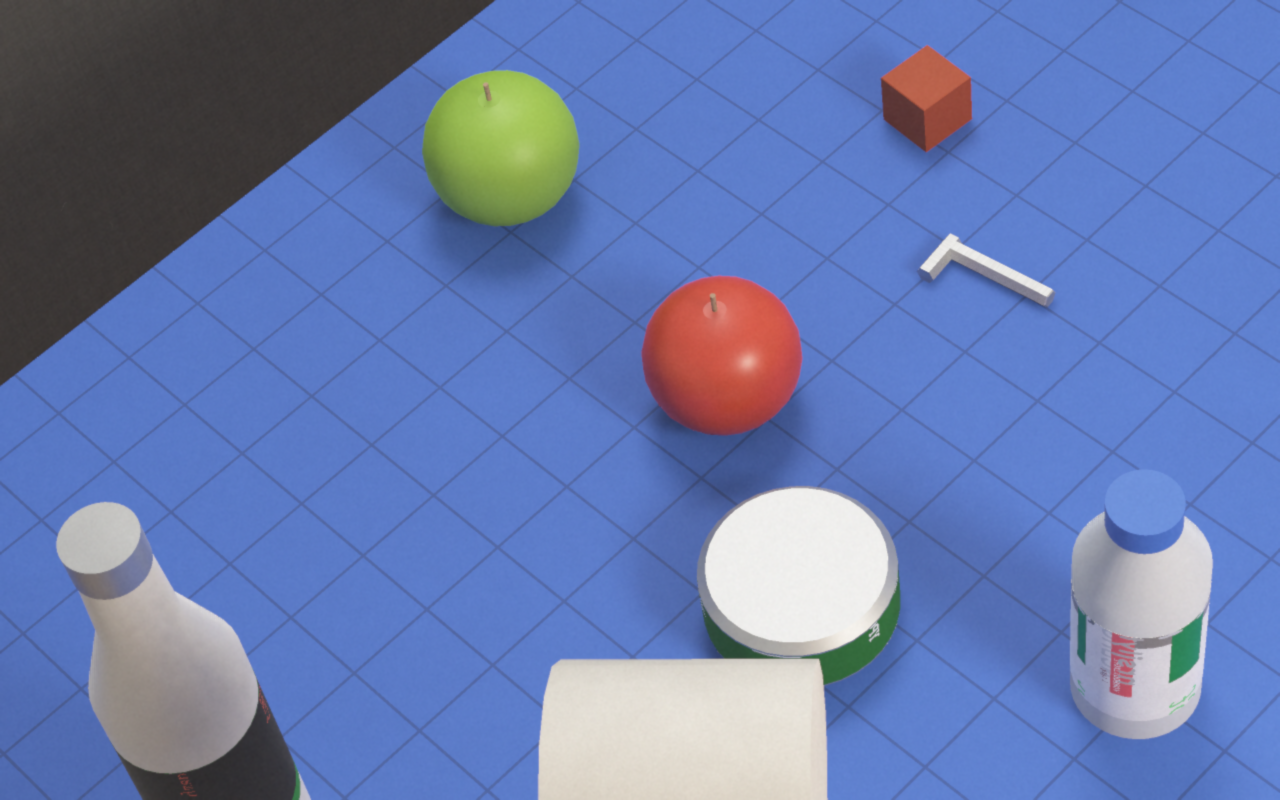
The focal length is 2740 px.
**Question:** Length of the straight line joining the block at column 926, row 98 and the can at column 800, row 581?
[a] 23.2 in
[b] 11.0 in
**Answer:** [b] 11.0 in

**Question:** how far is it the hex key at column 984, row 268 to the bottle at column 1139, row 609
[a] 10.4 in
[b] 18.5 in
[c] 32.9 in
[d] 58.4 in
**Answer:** [a] 10.4 in

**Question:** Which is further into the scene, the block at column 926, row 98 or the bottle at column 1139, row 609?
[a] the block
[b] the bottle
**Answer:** [a] the block

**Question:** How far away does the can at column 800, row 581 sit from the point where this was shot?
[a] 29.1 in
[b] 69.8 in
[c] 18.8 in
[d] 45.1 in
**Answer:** [d] 45.1 in

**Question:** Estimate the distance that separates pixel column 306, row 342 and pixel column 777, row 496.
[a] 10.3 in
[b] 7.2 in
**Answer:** [a] 10.3 in

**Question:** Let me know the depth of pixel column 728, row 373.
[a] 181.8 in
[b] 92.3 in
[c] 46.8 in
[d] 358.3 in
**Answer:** [c] 46.8 in

